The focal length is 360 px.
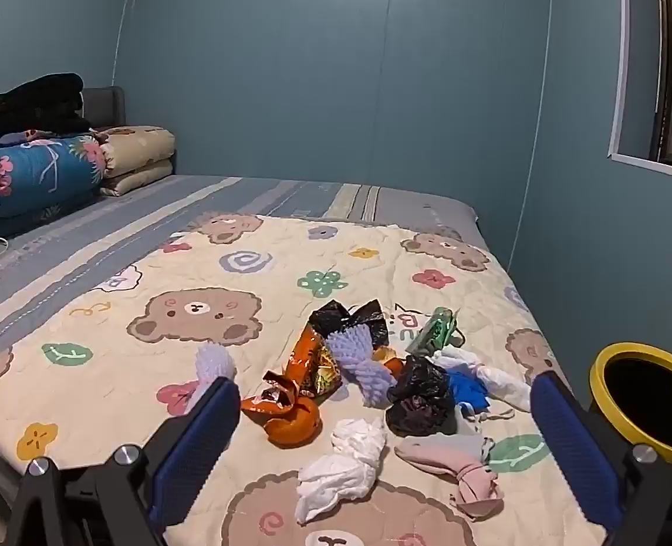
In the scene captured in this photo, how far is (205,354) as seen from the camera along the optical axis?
0.42 m

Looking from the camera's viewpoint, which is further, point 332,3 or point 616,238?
point 332,3

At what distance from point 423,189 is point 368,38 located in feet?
2.91

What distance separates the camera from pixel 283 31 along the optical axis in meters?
1.67

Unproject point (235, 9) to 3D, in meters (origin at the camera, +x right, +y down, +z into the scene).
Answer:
(-0.653, -1.535, 1.652)

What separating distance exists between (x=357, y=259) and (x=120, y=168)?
4.688 ft

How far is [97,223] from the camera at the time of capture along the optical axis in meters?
1.14

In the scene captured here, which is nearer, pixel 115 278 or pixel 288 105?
pixel 115 278

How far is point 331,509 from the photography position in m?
0.27

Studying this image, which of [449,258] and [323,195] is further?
[323,195]

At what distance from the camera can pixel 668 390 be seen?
40.1 cm

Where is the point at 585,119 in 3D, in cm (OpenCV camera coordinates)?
(93.8, -60.6, 105.0)

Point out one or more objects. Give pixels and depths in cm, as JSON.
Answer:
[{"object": "white rolled cloth", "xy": [501, 376], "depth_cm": 39.8}, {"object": "crumpled white tissue", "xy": [343, 469], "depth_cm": 28.7}, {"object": "orange foil wrapper", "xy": [314, 360], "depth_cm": 42.8}, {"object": "orange peel", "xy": [291, 421], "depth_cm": 35.1}, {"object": "pink knotted cloth", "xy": [461, 469], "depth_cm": 28.8}, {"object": "green packet", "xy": [433, 329], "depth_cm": 49.6}]

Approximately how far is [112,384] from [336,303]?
348mm

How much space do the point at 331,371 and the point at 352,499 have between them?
0.18 m

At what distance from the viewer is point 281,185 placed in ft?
5.97

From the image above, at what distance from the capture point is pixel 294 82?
177.4cm

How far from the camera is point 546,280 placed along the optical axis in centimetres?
134.7
